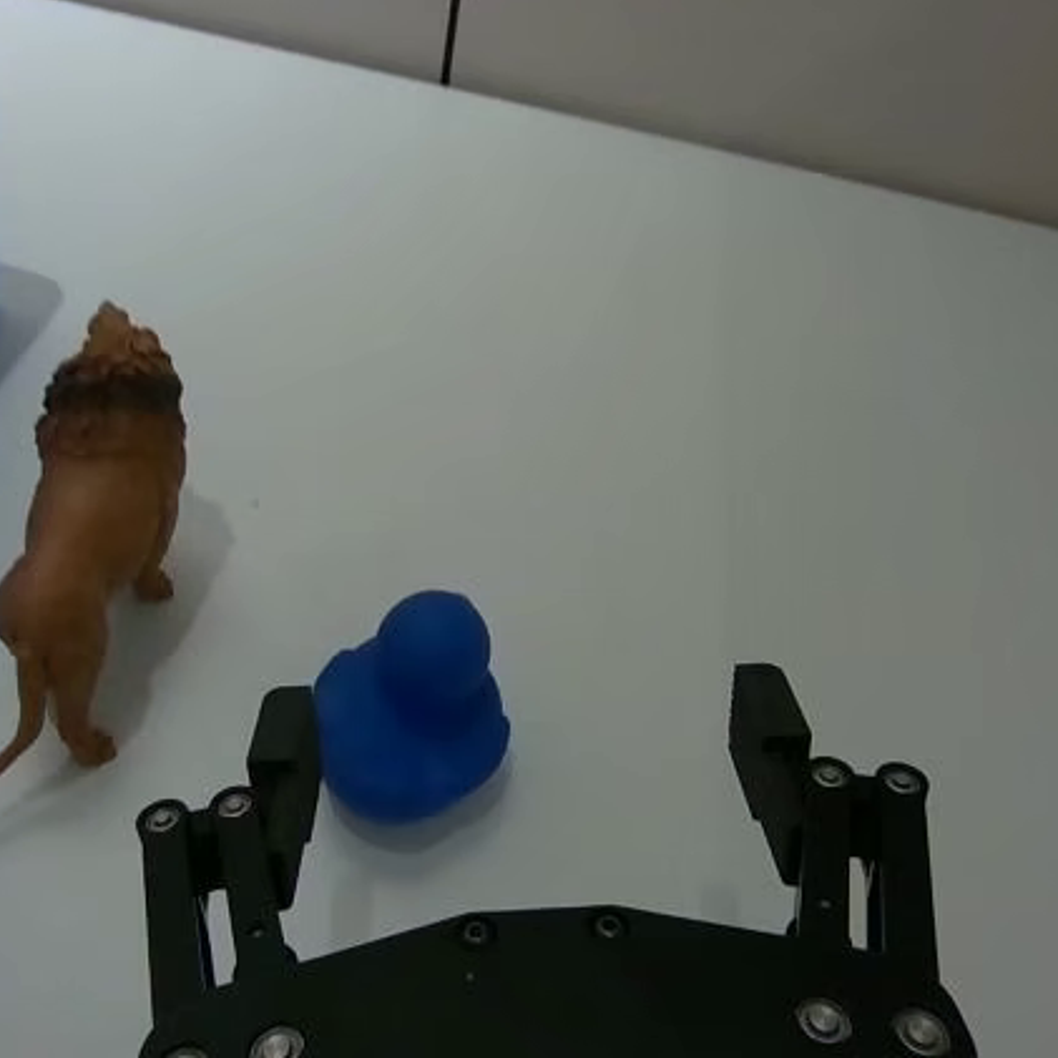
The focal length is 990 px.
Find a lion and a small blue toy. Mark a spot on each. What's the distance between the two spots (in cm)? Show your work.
Lion: at (111, 430), depth ≈ 22.8 cm
Small blue toy: at (408, 704), depth ≈ 21.8 cm
Difference across the image ≈ 9.2 cm
Depth difference = 22.8 - 21.8 = 1.0 cm
Distance = √(difference across the image² + depth difference²) = √(9.2² + 1.0²) = 9.3 cm
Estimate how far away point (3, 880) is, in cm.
21.0
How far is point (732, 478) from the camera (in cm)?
33.4
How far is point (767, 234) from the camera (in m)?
0.450
